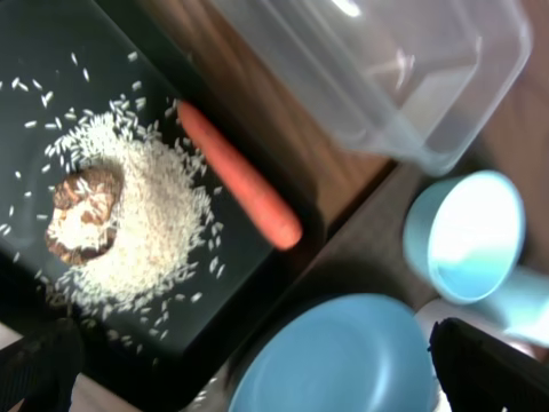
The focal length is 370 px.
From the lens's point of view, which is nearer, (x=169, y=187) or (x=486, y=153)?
(x=169, y=187)

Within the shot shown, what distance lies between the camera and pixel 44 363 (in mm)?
76

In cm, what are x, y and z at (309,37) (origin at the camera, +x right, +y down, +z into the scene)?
(2.0, -9.6, 21.3)

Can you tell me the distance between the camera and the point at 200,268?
0.288m

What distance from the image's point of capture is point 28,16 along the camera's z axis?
0.220 metres

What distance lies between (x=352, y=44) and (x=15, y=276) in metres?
0.313

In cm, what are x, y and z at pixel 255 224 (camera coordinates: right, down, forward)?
(-1.6, 1.5, 30.3)

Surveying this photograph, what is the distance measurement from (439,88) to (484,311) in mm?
237

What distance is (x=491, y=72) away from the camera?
28.3cm

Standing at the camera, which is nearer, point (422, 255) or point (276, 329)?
point (276, 329)

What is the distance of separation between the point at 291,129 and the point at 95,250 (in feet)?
0.572

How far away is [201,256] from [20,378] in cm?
21.9

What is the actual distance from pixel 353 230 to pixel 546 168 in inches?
11.35

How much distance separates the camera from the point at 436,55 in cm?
32.2

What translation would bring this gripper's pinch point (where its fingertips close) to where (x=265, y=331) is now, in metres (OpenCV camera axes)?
(-0.002, 0.063, 0.191)

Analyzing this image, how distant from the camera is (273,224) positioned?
28.2 cm

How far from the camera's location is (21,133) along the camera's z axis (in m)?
0.226

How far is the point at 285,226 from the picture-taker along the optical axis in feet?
0.930

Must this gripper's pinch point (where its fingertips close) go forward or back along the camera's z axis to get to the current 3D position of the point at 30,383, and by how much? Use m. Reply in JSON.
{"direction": "back", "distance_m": 0.023}

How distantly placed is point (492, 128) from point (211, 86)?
32.8 cm

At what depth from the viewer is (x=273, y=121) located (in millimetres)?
301

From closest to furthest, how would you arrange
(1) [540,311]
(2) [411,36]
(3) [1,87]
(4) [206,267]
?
(3) [1,87]
(4) [206,267]
(2) [411,36]
(1) [540,311]

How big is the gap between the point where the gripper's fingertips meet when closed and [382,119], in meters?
0.182

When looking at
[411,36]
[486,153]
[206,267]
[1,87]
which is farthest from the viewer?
[486,153]

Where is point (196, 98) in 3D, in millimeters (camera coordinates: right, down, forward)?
(-54, -73, 252)

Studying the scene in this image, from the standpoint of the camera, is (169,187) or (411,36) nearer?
(169,187)

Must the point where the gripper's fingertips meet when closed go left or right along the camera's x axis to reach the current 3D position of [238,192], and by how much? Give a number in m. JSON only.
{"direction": "left", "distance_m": 0.022}
